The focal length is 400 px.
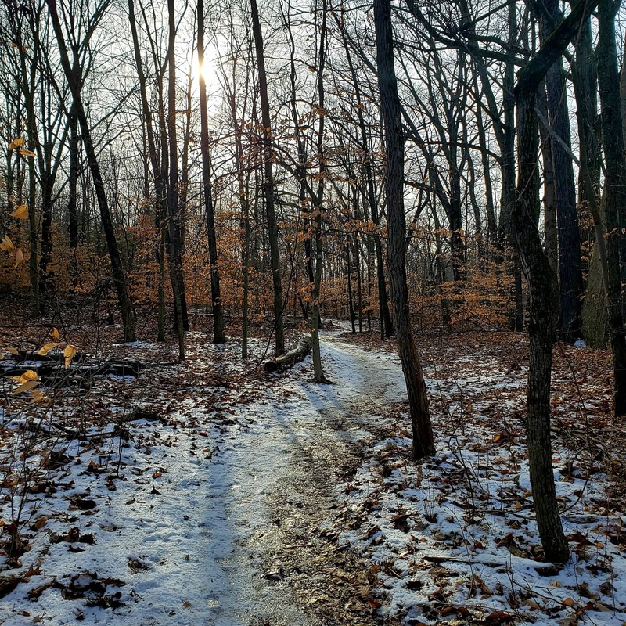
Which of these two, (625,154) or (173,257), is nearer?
(625,154)

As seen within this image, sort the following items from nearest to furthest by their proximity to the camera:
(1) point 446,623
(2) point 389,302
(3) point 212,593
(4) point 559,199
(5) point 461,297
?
1. (1) point 446,623
2. (3) point 212,593
3. (4) point 559,199
4. (5) point 461,297
5. (2) point 389,302

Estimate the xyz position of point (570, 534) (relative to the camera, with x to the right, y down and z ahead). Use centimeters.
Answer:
(217, 187, 336)

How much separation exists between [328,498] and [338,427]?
8.31 ft

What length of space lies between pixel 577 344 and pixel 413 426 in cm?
869

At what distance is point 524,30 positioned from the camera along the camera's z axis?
393 centimetres

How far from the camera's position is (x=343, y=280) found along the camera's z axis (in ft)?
110

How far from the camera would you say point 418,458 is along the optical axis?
518 cm

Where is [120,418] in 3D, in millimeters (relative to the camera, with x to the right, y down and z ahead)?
(-2878, 1577, 5957)

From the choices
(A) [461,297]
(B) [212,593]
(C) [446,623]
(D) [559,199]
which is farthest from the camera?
(A) [461,297]

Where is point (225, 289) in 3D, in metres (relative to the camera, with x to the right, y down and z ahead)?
(-4.41, -1.17, 20.08)

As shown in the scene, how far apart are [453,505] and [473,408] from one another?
3.61 meters

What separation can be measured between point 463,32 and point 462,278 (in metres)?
16.0

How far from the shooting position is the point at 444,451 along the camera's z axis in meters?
5.37

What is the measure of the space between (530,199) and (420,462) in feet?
11.4

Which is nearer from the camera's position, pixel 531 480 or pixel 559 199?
pixel 531 480

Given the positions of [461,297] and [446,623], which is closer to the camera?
[446,623]

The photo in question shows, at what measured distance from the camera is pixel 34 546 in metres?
3.24

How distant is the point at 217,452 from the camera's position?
593cm

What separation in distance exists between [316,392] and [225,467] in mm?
4257

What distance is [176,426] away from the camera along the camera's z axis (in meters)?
6.50

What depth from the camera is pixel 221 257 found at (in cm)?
1505

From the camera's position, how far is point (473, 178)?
19.0 m
